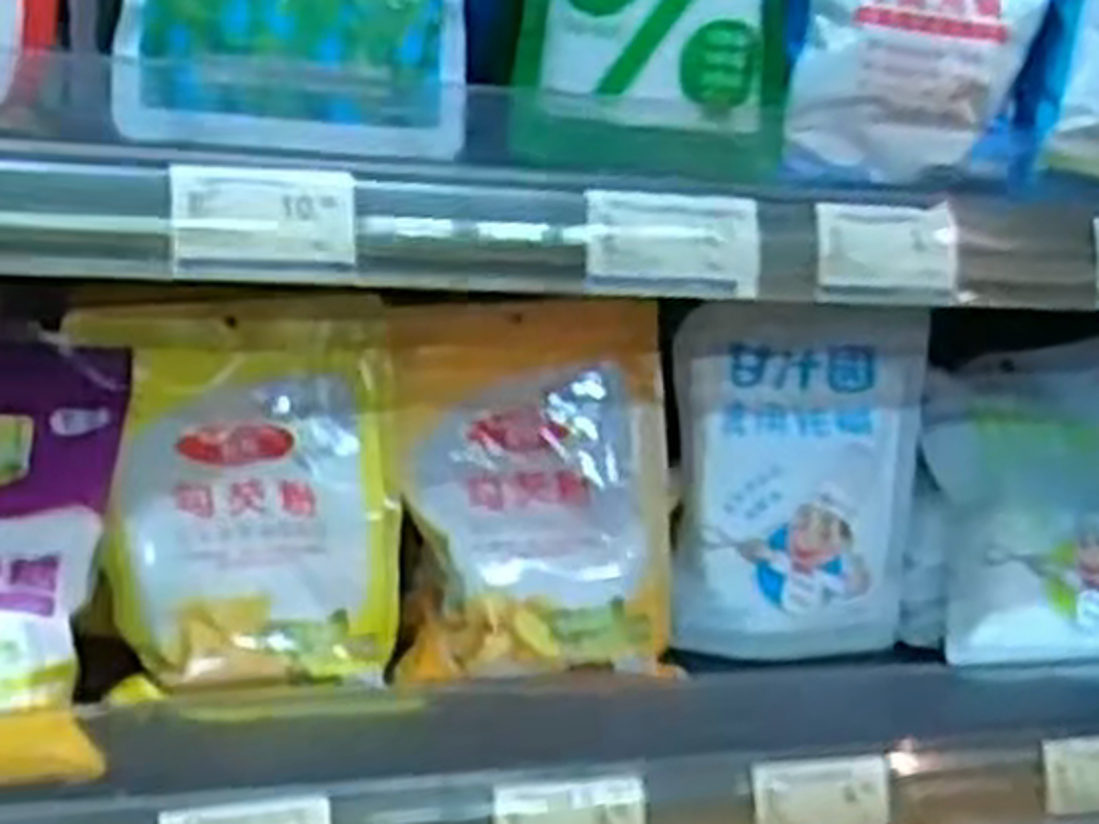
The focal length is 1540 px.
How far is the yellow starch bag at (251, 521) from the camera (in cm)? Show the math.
Edge pixels: (230, 300), (230, 687)
Physical span ≈ 18.0 cm
Span in the image = 687 - 300 = 387 px
Depth = focal length * physical span / span in the image = 1540 * 18.0 / 387 = 71.6 cm
